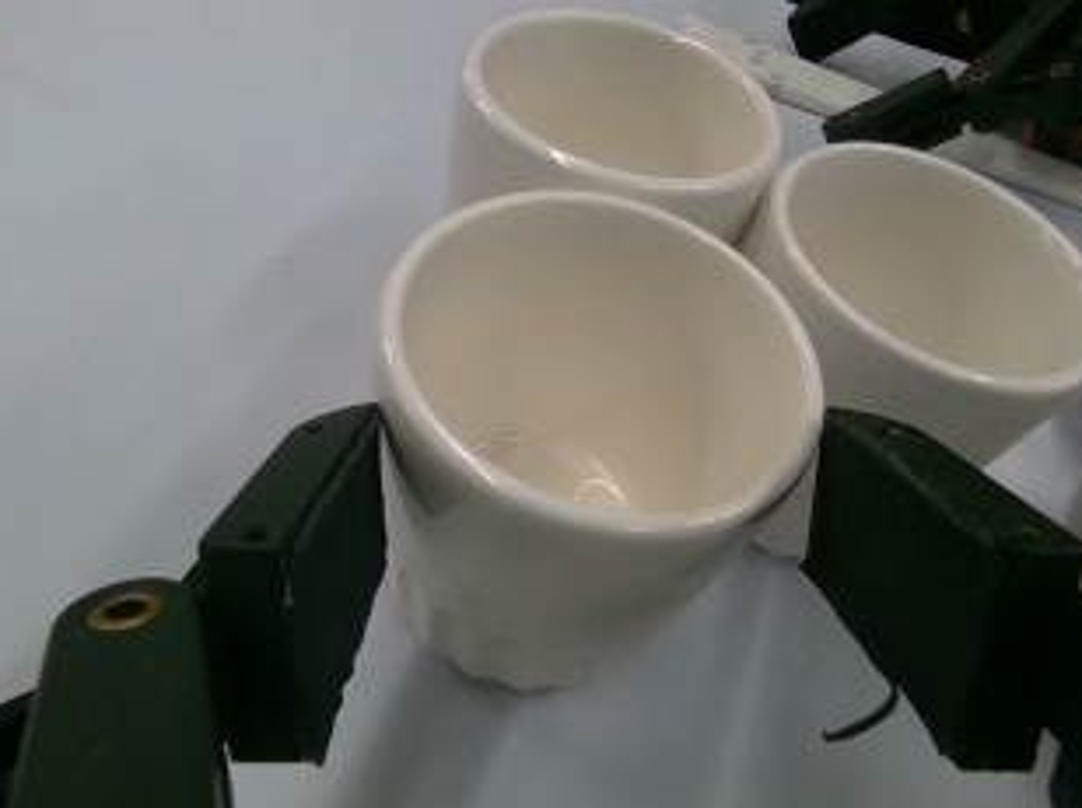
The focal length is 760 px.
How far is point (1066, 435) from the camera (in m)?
0.21
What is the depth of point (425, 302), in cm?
11.1
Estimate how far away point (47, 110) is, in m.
0.22
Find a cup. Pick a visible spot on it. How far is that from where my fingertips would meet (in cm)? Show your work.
Where the fingertips would meet: pixel (597, 470), depth ≈ 11.4 cm
Cup: pixel (597, 379), depth ≈ 14.6 cm
Forward = object depth - fingertip depth = 14.6 - 11.4 = 3.2 cm
Right of the fingertips ≈ 0.3 cm
Down from the fingertips ≈ -1.5 cm
Straight-line distance = sqrt(forward^2 + right^2 + down^2) = sqrt(3.2^2 + 0.3^2 + (-1.5)^2) = 3.5 cm
